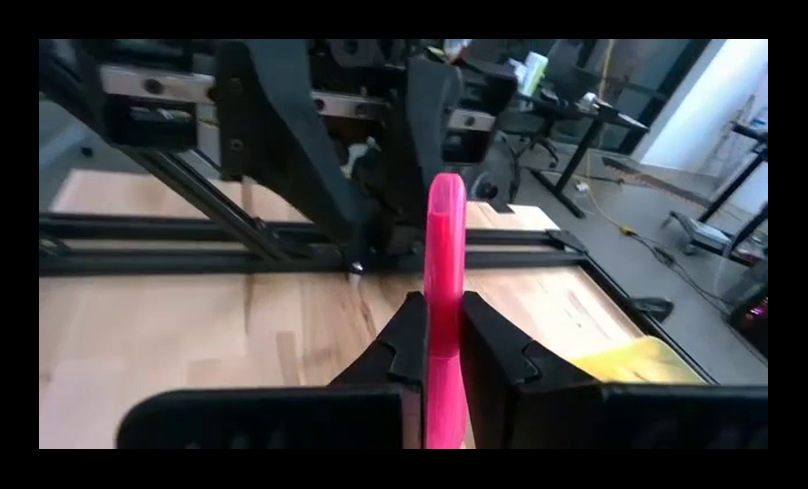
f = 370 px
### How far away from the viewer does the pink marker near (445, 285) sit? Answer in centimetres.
Relative to the camera, the pink marker near (445, 285) sits at a depth of 9.5 cm.

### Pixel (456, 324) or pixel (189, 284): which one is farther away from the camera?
Of the two, pixel (456, 324) and pixel (189, 284), the farther is pixel (189, 284).

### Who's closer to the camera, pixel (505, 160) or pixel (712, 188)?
For pixel (505, 160) versus pixel (712, 188), closer to the camera is pixel (505, 160).

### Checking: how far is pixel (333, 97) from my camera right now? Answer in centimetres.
Seen from the camera, pixel (333, 97) lies at a depth of 16.0 cm.

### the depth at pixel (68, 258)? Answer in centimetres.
The depth of pixel (68, 258) is 33.1 cm.

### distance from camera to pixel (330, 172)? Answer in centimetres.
Measured from the camera, pixel (330, 172) is 11.2 cm away.

